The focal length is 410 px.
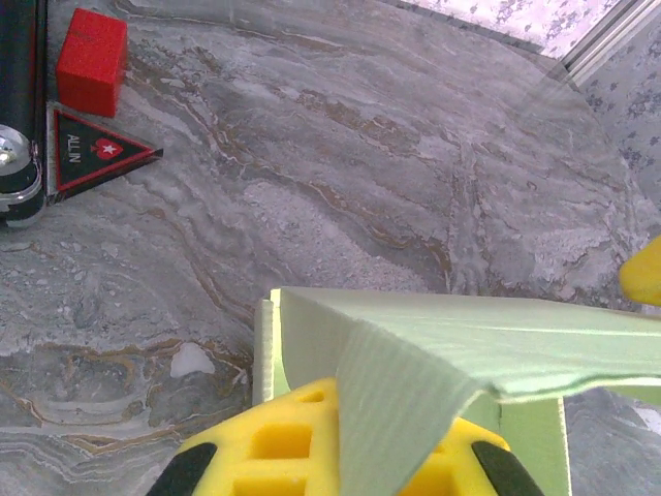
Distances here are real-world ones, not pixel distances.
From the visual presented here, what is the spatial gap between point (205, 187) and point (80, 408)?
0.142m

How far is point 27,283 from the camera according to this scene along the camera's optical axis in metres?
0.196

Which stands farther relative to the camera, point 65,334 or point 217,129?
point 217,129

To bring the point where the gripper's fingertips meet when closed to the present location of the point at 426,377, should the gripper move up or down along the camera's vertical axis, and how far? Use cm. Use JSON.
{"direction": "up", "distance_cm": 1.6}

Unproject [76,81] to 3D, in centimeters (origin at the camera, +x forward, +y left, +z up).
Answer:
(23.3, 15.0, 9.7)

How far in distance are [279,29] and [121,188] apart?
0.767 feet

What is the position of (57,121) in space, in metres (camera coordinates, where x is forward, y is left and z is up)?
(0.234, 0.163, 0.074)

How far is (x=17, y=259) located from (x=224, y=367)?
0.380 ft

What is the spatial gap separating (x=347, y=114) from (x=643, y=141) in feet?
1.769

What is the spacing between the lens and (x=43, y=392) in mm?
178

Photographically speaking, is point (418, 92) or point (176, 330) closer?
point (176, 330)

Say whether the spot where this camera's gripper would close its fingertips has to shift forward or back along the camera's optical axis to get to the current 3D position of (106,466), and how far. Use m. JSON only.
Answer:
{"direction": "forward", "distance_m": 0.082}

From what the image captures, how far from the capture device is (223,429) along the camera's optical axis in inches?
2.64

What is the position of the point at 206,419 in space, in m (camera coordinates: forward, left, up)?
(0.199, 0.064, -0.084)

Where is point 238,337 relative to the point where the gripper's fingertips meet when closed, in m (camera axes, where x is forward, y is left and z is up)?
(0.132, 0.055, -0.014)

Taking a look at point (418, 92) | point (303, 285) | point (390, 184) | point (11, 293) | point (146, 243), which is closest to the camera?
point (11, 293)

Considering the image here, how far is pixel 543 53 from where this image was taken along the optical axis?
2.206 feet

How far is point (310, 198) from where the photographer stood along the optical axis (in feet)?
0.966

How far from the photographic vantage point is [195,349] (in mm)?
213

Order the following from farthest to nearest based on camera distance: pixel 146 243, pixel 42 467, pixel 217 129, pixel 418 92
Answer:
pixel 418 92
pixel 217 129
pixel 146 243
pixel 42 467

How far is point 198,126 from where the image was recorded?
0.936ft

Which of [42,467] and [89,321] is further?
[89,321]

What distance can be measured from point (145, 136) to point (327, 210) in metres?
0.131

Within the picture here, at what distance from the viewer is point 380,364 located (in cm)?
7.1

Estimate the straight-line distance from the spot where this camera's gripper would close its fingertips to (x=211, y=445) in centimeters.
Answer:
3.7

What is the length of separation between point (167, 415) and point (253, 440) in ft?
0.497

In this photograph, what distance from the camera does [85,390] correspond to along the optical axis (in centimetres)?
18.5
